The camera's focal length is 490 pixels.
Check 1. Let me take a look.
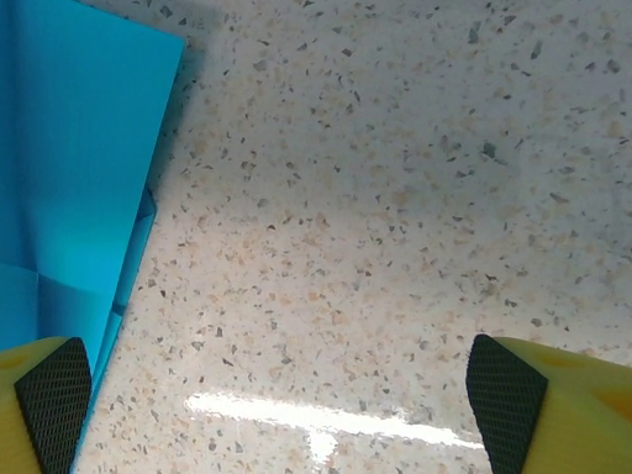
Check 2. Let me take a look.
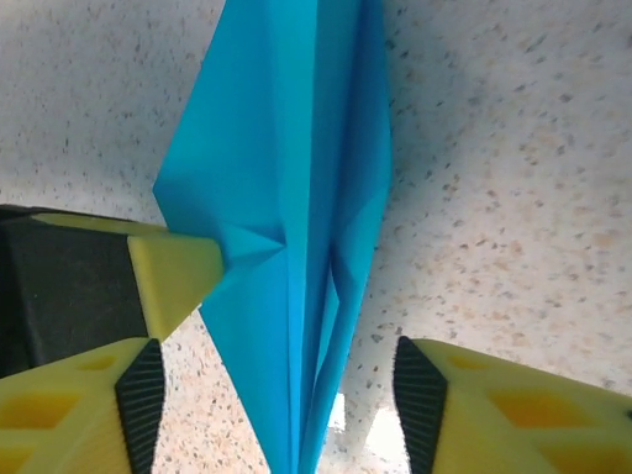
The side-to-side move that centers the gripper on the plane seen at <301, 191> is 1 cm to the right.
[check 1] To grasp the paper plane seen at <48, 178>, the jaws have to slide left.
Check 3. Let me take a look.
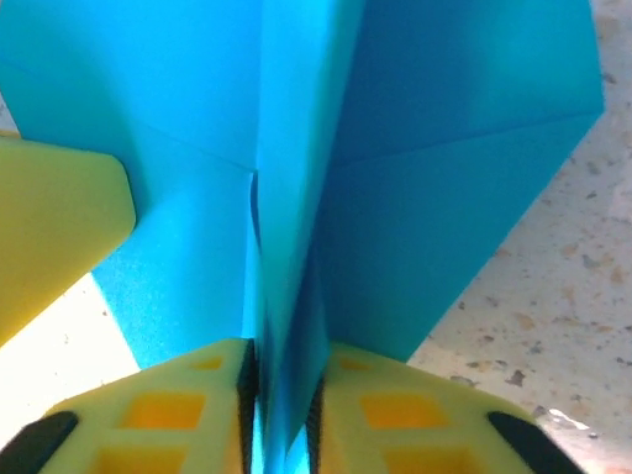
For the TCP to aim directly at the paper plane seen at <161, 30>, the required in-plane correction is 2 cm to the left and 6 cm up.
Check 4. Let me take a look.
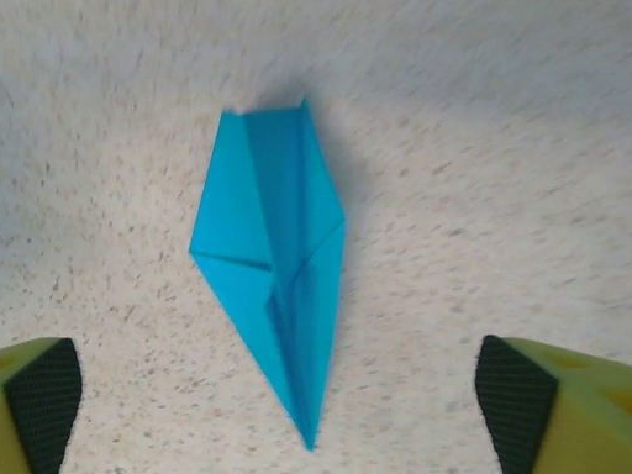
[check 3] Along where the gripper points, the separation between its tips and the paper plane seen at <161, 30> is 2 cm.
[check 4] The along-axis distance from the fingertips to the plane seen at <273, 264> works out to 15 cm.
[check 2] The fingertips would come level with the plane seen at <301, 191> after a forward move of 8 cm.
